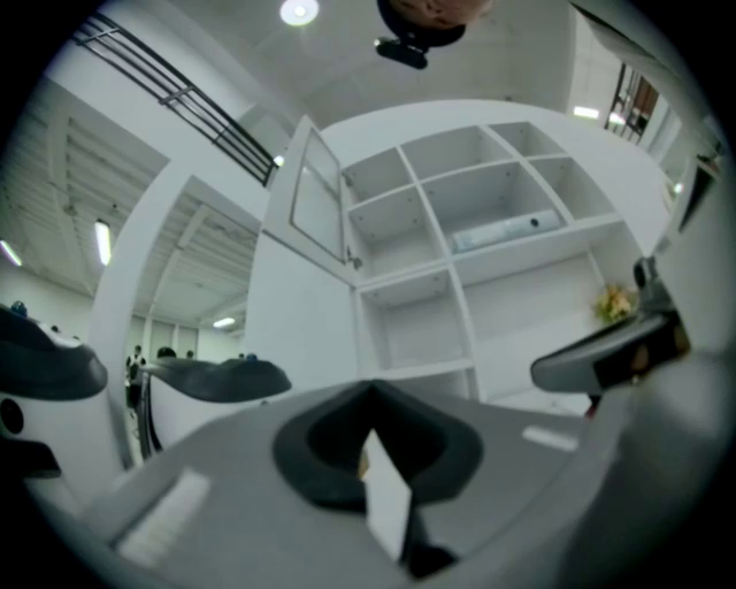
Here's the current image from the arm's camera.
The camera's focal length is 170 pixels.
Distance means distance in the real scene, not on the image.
> I'm wondering how far point <382, 161> is from point <386, 148>. Tell me briefly.
6.6 centimetres
> Distance of point <382, 161> from the lens? Tell me briefly.
69.3 centimetres or so.
> Would you say the cabinet door near <317, 194> or point <386, 163> is farther from the camera? Answer in a sentence.
It's point <386, 163>.
> How far away does point <386, 148> sit from the point where this was shot? Answer in a sentence.
It's about 63.5 centimetres away.
> Could you estimate how far point <454, 384> is from the camera? Answer in a sentence.
Its depth is about 51.5 centimetres.
> what is distance of point <262, 376> to the camera
Tell me briefly.
49.5 centimetres from the camera.
